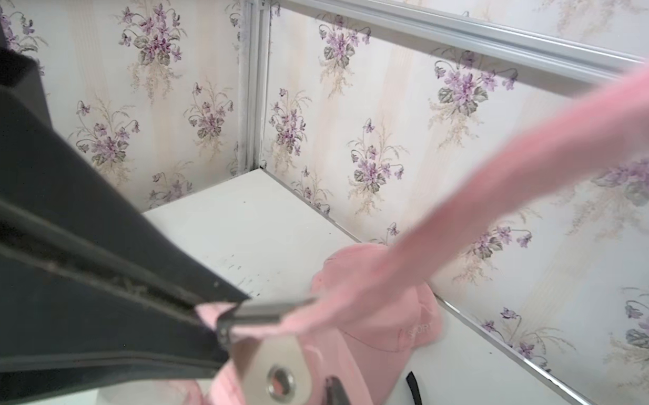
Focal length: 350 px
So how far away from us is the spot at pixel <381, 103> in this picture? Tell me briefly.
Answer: Maybe 63.2 centimeters.
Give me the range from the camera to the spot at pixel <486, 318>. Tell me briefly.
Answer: About 61.6 centimeters from the camera.
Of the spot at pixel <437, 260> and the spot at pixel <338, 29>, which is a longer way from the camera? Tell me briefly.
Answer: The spot at pixel <338, 29>, by depth.
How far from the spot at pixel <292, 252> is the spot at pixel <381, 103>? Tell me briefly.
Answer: The distance is about 29.7 centimeters.
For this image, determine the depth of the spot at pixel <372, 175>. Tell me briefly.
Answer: It's roughly 68.9 centimeters from the lens.
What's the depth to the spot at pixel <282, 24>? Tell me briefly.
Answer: Estimated at 70.9 centimeters.
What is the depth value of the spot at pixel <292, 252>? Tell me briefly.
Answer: That's 65.4 centimeters.
